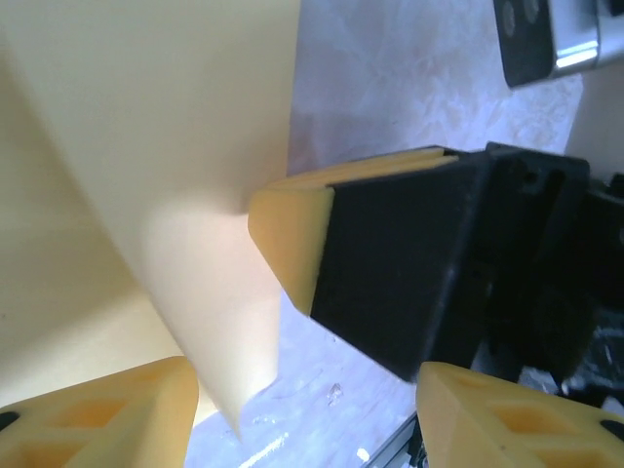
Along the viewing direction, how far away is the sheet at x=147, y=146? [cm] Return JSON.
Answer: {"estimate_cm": 9.9}
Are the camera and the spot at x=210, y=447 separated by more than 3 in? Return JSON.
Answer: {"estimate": true}
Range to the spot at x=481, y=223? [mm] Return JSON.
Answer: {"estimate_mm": 82}
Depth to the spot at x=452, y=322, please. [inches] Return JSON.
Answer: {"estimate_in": 3.4}
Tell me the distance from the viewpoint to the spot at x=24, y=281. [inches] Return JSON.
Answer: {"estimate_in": 3.5}
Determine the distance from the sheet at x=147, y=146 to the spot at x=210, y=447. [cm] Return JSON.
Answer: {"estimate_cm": 12.3}
